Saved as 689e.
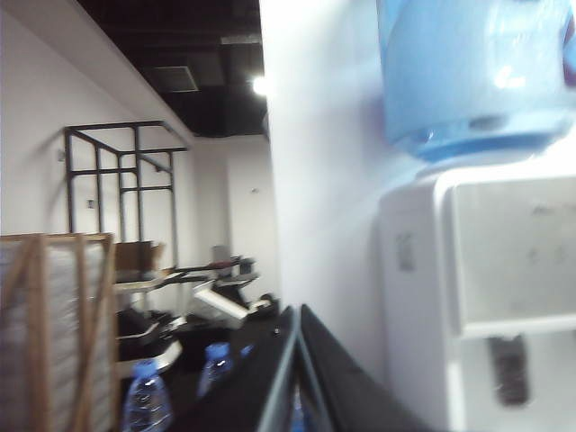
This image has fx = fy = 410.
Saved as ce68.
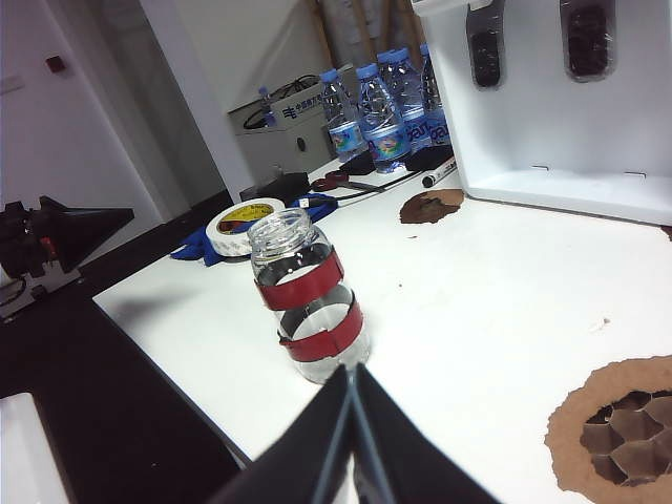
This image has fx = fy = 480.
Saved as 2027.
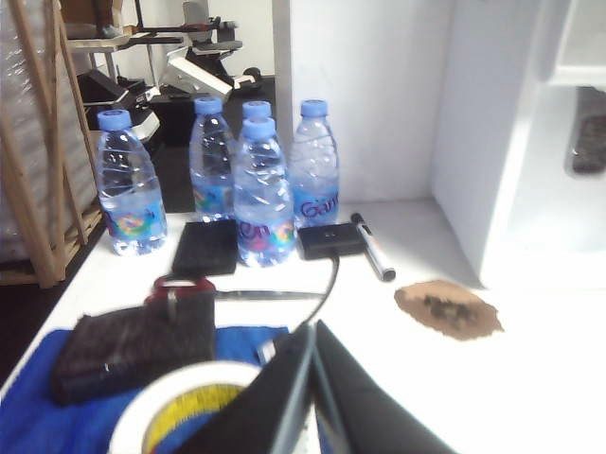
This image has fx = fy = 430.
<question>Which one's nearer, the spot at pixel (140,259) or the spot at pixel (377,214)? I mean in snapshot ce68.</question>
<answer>the spot at pixel (377,214)</answer>
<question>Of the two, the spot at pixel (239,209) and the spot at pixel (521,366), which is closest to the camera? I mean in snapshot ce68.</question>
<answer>the spot at pixel (521,366)</answer>
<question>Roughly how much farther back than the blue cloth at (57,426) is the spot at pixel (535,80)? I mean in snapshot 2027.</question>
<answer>0.05 m</answer>
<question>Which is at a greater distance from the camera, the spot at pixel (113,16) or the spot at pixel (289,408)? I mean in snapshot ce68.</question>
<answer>the spot at pixel (113,16)</answer>
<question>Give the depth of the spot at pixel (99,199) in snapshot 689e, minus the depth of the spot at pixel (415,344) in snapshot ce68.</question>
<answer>3.31 m</answer>
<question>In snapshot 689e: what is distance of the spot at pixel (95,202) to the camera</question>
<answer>3.63 m</answer>
